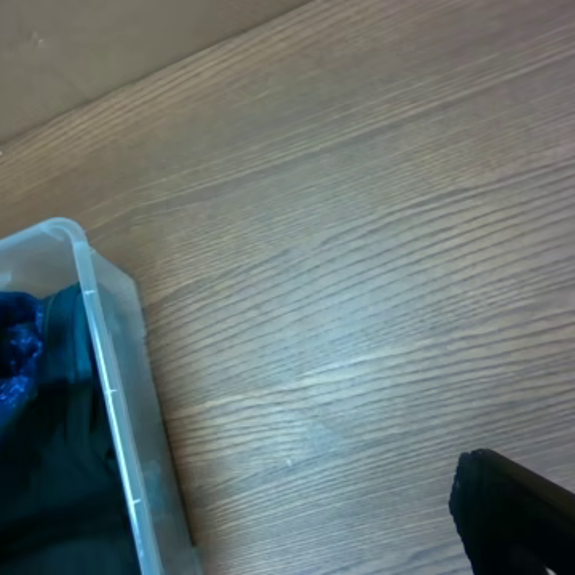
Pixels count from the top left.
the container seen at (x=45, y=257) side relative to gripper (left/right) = left
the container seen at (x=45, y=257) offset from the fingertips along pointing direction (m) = 0.363
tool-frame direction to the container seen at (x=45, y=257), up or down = down
